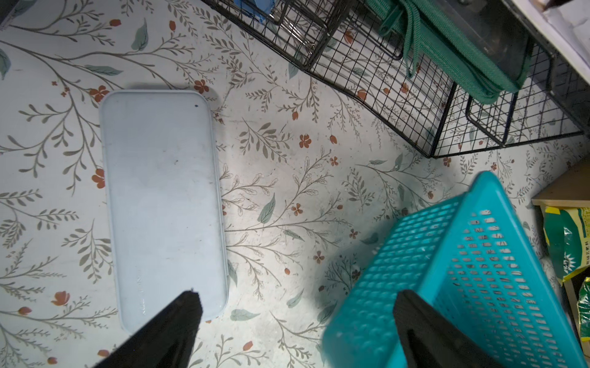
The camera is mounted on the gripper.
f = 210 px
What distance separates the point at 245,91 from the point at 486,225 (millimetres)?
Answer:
Somewhere around 297 mm.
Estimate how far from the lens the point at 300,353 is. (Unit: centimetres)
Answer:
Approximately 24.6 cm.
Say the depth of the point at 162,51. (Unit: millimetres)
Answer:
217 mm.
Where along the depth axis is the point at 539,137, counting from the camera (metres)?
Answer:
It's 0.387 m away.
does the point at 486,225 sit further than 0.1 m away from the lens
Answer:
yes
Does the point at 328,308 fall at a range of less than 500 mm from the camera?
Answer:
yes
